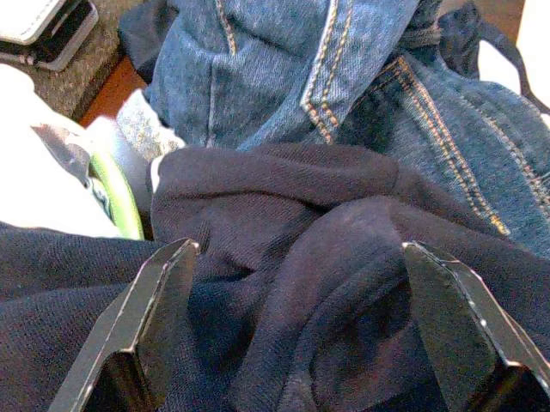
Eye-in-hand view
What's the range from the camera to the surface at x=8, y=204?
14.2 cm
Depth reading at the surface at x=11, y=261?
11.5 cm
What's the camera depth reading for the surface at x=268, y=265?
12.9 cm
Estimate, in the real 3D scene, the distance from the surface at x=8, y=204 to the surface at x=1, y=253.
3.5 cm
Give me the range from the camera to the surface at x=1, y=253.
11.6 cm
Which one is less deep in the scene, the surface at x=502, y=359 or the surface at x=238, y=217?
the surface at x=502, y=359
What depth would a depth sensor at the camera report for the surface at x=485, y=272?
11.9 cm
